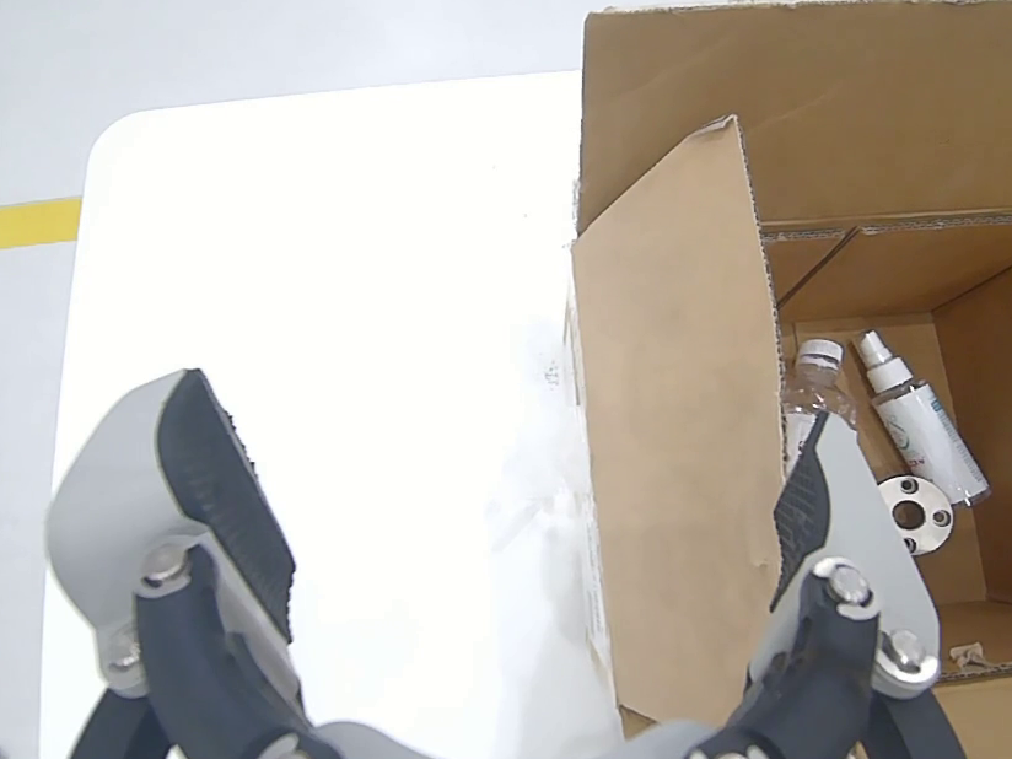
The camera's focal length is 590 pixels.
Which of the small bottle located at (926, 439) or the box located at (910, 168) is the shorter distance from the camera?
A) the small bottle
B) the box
B) the box

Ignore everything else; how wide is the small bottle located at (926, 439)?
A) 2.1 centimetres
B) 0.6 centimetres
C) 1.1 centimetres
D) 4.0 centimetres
D) 4.0 centimetres

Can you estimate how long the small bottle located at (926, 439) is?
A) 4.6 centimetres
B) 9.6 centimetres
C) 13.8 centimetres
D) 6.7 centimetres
C) 13.8 centimetres

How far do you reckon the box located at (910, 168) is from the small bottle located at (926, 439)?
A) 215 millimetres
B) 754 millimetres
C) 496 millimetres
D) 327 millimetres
A) 215 millimetres

